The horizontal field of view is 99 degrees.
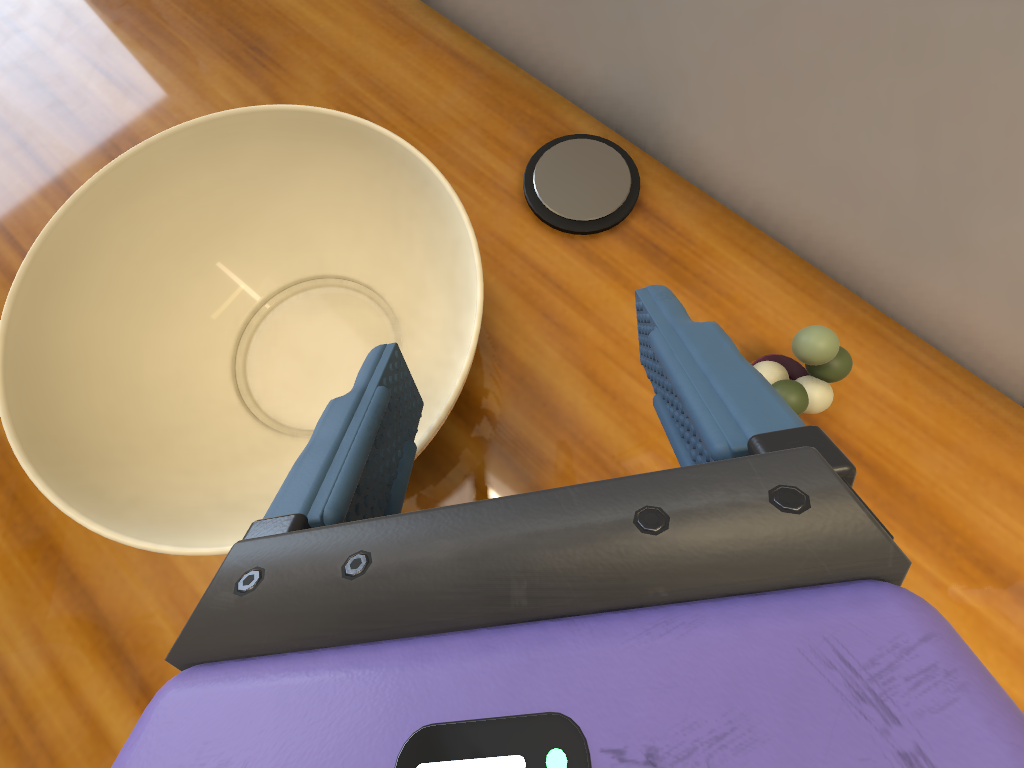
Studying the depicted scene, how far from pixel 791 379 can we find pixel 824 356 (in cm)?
4.3

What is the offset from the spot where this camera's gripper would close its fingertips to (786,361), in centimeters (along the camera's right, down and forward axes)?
(17.9, -0.3, 13.5)

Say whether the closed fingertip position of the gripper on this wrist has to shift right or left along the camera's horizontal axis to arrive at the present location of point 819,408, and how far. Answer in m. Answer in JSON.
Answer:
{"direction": "right", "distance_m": 0.177}

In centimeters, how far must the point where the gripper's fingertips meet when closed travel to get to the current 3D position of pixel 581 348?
17.2

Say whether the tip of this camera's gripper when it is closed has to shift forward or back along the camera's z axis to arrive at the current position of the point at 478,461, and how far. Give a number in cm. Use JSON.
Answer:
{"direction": "forward", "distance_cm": 14.4}

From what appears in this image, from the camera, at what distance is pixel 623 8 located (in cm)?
28.7

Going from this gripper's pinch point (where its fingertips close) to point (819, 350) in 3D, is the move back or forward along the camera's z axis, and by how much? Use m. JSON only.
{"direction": "forward", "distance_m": 0.090}

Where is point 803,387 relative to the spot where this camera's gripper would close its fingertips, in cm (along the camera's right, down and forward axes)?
(16.9, 1.4, 10.3)

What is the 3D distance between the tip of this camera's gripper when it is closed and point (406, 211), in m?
0.18

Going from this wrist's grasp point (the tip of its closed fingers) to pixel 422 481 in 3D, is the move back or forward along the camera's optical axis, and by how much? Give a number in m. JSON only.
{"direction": "forward", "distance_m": 0.142}

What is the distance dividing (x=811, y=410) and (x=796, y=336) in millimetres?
45

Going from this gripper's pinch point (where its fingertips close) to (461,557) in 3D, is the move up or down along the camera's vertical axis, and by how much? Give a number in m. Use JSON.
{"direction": "down", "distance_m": 0.036}

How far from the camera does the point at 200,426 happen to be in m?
0.28

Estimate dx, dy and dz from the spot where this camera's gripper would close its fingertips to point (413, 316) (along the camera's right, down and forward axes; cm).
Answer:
(-7.2, -3.5, 15.0)

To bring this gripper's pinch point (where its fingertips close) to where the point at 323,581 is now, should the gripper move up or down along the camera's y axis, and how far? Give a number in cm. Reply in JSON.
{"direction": "down", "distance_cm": 4.1}

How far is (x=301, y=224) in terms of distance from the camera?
30.9 centimetres

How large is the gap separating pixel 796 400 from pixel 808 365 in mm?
25

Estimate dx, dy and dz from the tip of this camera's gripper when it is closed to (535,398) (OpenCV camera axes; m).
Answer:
(0.014, 0.022, 0.155)

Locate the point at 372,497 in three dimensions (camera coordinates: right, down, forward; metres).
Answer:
(-0.036, 0.029, 0.112)

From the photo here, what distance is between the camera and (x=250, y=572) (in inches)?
2.67
